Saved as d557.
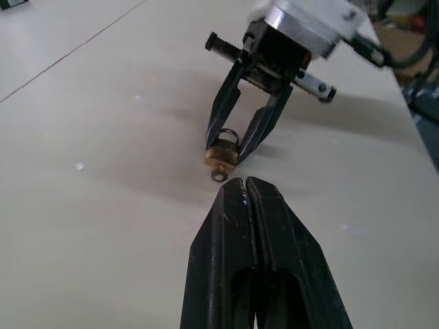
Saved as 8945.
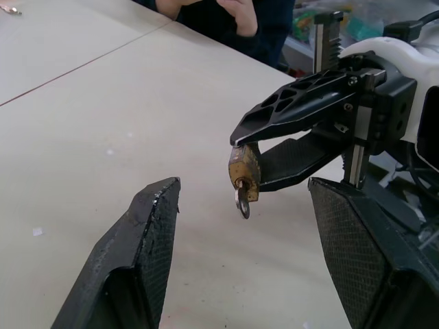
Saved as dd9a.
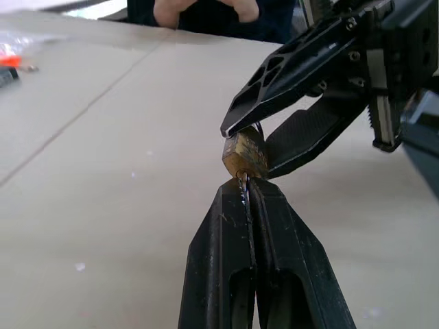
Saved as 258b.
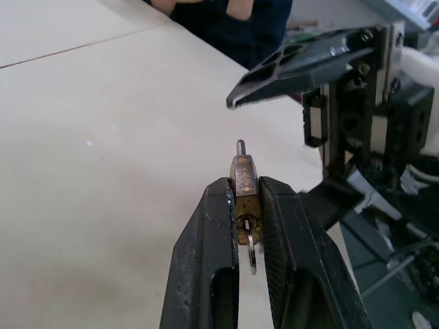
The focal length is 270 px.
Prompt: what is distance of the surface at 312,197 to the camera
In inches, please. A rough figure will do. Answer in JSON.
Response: {"answer_in": 6}

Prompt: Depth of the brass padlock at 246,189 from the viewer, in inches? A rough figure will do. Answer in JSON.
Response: {"answer_in": 4}

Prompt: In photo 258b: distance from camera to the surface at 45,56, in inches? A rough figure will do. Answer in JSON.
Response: {"answer_in": 11}

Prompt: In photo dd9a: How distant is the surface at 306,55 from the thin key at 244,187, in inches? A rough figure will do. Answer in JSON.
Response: {"answer_in": 2}

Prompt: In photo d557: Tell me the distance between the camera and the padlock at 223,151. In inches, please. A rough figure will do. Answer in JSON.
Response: {"answer_in": 8}

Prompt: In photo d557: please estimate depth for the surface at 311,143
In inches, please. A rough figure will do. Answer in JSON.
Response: {"answer_in": 9}

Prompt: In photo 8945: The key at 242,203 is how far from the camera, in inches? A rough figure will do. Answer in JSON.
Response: {"answer_in": 5}

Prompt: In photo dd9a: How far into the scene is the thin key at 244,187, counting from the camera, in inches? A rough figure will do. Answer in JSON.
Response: {"answer_in": 3}

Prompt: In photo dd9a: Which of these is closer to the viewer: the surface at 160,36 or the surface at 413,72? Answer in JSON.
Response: {"answer": "surface at 413,72"}

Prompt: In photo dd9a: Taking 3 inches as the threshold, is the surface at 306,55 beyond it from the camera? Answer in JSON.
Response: {"answer": true}

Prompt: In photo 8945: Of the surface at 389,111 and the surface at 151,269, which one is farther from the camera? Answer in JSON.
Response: {"answer": "surface at 389,111"}

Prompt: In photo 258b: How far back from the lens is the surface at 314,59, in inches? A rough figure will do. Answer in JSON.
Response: {"answer_in": 4}

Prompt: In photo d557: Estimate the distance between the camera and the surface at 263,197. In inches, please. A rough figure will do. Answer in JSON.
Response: {"answer_in": 3}

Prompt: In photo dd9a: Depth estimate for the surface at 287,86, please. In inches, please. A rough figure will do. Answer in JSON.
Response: {"answer_in": 4}

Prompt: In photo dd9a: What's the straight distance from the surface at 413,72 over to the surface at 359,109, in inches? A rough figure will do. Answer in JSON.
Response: {"answer_in": 1}

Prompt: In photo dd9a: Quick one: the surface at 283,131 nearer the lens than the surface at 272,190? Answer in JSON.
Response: {"answer": false}

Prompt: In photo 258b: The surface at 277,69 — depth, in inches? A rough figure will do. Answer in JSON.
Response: {"answer_in": 4}

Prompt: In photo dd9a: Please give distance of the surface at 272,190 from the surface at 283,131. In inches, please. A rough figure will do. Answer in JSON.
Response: {"answer_in": 2}

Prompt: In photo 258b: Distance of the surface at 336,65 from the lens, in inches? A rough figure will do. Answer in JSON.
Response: {"answer_in": 4}

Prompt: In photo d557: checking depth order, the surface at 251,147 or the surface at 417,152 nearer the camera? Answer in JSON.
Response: {"answer": "surface at 251,147"}

